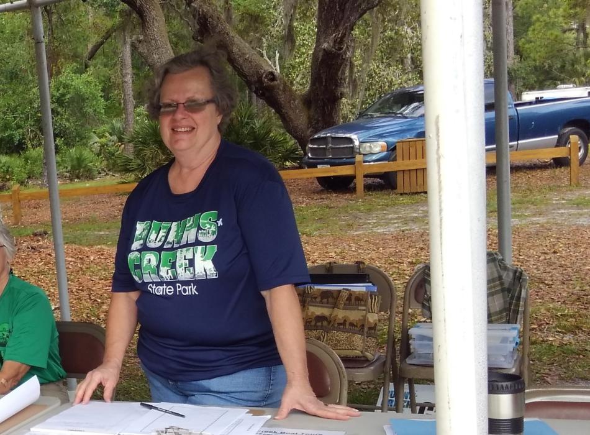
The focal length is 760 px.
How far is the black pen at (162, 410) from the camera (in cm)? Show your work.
Opposite edges: (139, 403), (184, 417)
Actual span across the view ≈ 11.2 cm
Span in pixels = √((184 - 139)² + (417 - 403)²) = 47 px
Distance = focal length × actual span / span in pixels = 760 × 11.2 / 47 = 181.1 cm
